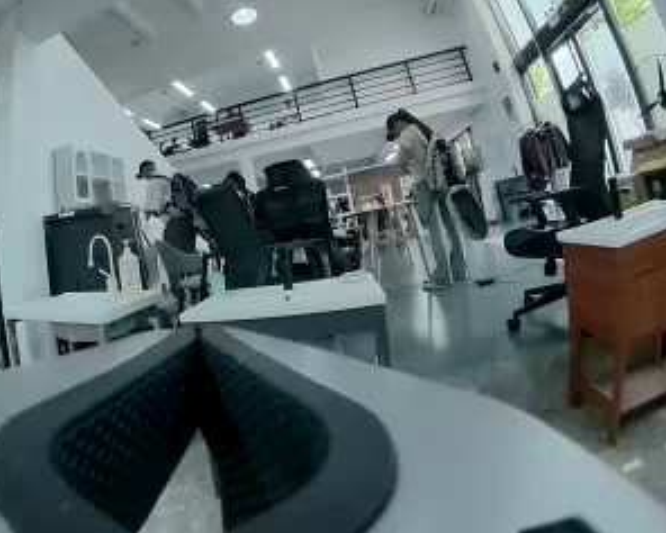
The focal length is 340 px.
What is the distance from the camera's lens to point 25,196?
149.3cm

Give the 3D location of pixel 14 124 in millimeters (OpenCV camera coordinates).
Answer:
(-1899, -777, 1330)

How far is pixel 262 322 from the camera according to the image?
113.9cm

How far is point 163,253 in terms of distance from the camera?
2.134 metres

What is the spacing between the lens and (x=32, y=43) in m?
1.366

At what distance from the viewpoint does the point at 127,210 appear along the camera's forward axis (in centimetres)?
193.8

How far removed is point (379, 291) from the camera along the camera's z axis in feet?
3.976

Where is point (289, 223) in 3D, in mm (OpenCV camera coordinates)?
(-277, -273, 2242)

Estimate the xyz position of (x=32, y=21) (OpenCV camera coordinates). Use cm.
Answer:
(-191.8, -158.0, 125.1)

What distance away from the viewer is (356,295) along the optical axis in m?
1.193

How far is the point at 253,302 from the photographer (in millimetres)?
1296

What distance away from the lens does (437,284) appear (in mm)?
3130
